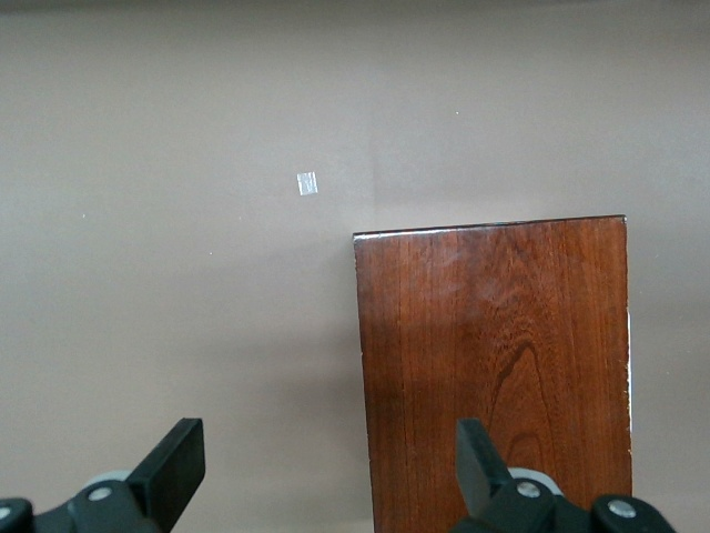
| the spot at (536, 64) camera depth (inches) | 23.1 |
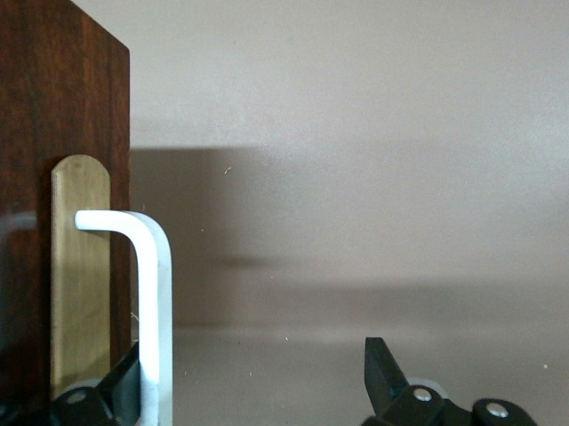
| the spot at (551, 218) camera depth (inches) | 10.7 |
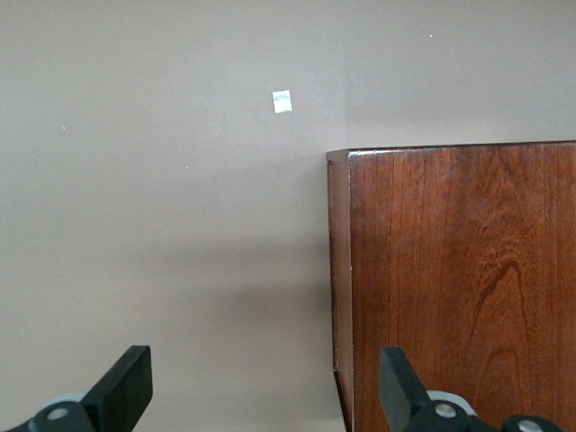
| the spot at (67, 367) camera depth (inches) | 23.8 |
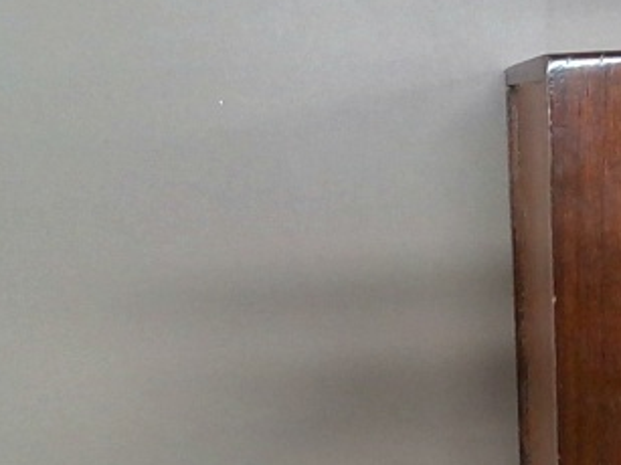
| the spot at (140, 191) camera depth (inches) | 23.2 |
